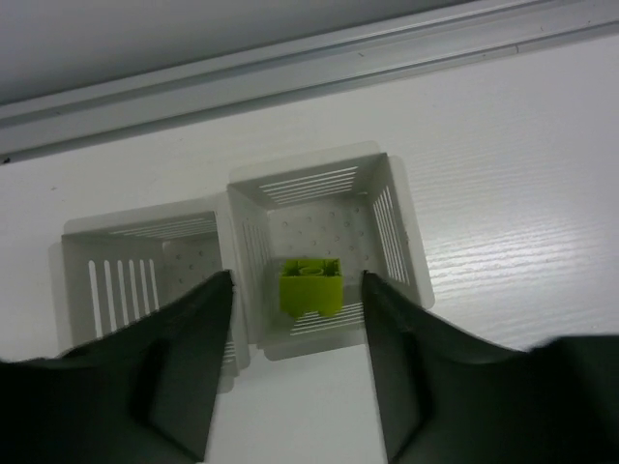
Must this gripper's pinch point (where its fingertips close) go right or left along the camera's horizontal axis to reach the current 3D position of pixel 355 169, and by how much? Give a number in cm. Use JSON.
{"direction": "right", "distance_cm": 2.8}

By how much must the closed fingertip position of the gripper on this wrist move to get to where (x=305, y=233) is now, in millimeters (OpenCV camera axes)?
(1, -18, 120)

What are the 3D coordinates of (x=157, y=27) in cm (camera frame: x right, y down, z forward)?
(-11.0, -14.4, 26.3)

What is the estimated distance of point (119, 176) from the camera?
0.283 meters

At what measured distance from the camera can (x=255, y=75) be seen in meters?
0.298

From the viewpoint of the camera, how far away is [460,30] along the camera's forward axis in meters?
0.290

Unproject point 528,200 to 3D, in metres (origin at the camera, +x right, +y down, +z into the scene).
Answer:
(0.152, -0.022, 0.266)

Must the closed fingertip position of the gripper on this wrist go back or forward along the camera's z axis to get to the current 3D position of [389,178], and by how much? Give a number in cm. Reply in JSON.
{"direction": "forward", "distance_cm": 2.4}

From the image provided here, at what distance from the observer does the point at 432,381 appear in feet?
0.207

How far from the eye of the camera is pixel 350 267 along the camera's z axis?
0.266 m

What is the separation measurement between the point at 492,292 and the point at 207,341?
0.217 m

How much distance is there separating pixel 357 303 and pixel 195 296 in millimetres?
158

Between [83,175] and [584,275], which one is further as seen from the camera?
[83,175]

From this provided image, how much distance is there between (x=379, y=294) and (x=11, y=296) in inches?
11.63

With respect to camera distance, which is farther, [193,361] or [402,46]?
[402,46]

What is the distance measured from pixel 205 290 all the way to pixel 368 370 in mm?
178

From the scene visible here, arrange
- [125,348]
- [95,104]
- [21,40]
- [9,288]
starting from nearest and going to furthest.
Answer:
[125,348]
[21,40]
[9,288]
[95,104]

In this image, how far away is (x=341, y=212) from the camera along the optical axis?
0.269 metres

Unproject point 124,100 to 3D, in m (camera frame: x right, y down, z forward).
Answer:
(-0.152, -0.106, 0.302)

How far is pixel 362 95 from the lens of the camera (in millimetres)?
279

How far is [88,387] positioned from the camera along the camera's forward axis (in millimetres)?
53

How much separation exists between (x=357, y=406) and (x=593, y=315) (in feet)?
0.571

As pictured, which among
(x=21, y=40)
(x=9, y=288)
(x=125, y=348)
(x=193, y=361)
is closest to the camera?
(x=125, y=348)

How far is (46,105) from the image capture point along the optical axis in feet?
1.003

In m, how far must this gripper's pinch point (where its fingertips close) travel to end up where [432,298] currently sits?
0.060

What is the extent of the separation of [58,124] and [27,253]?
0.348 feet

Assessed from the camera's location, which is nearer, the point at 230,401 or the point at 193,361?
the point at 193,361
